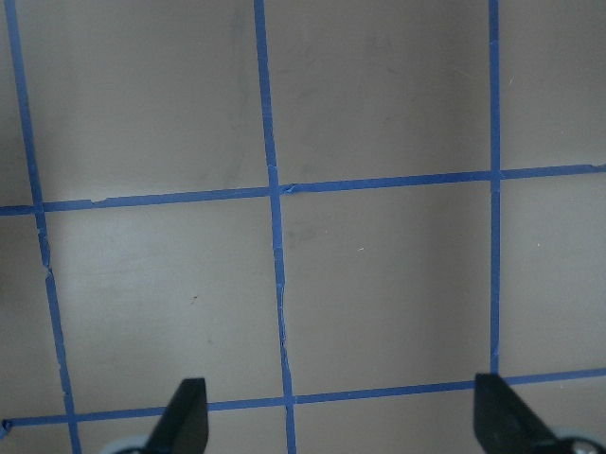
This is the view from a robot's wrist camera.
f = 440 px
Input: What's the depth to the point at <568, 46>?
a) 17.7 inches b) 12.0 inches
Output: a) 17.7 inches
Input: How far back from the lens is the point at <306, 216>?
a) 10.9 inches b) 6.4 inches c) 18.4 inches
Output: c) 18.4 inches
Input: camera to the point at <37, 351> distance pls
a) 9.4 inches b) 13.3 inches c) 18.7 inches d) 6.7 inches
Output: c) 18.7 inches
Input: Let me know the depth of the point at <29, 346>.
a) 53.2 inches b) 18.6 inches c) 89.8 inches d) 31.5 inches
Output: b) 18.6 inches
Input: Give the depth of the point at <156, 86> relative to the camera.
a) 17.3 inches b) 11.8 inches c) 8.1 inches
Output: a) 17.3 inches
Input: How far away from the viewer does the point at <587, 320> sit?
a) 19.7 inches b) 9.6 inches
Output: a) 19.7 inches
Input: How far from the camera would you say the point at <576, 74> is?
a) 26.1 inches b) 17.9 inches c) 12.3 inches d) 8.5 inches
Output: b) 17.9 inches
